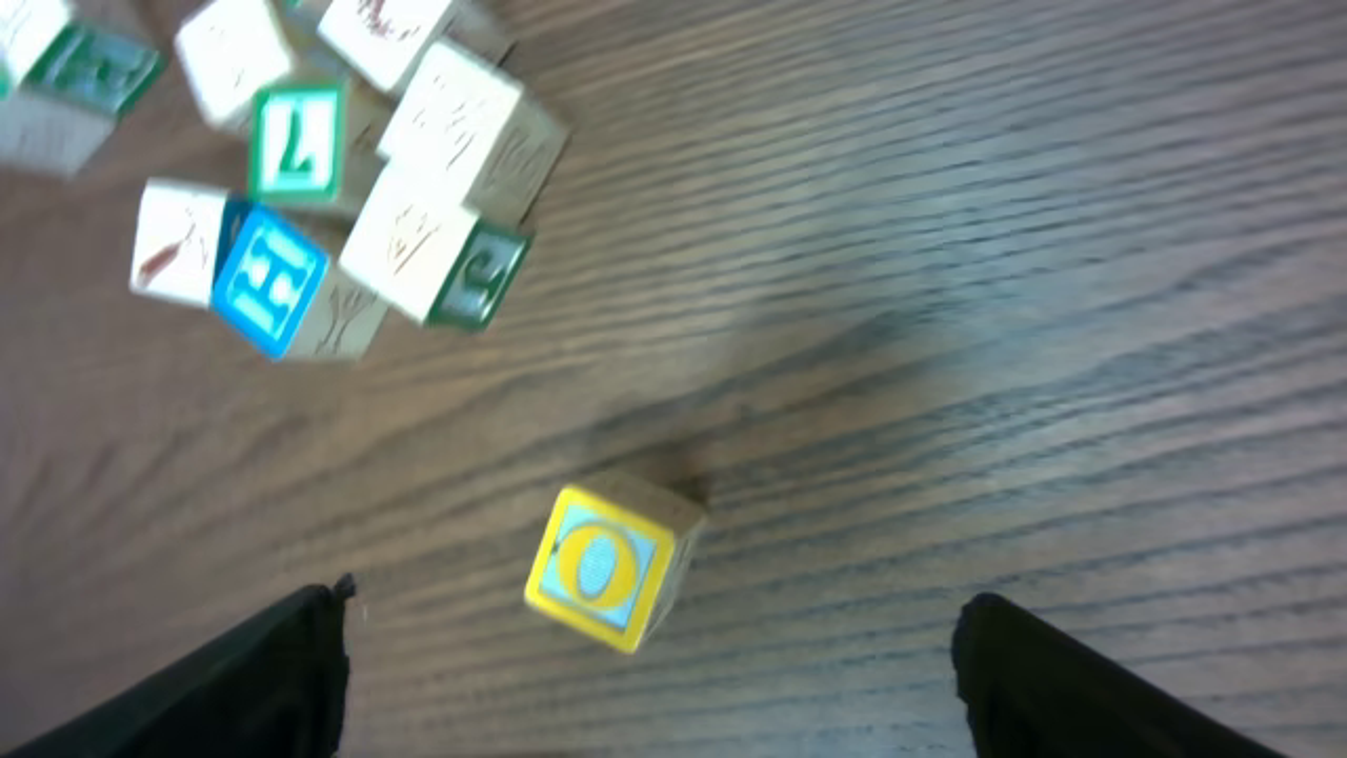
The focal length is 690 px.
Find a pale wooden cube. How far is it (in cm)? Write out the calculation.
Position in the image: (474, 133)
Edges: (406, 95), (547, 174)
Apparent size = sqrt((547 - 406)^2 + (174 - 95)^2) = 162 px
Actual size: about 3.9 cm
Depth = focal length * actual size / apparent size = 690 * 3.9 / 162 = 16.6 cm
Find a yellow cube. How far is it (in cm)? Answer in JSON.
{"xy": [624, 527], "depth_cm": 15.1}
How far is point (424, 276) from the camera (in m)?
0.167
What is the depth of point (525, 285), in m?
0.192
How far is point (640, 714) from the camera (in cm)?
18.3
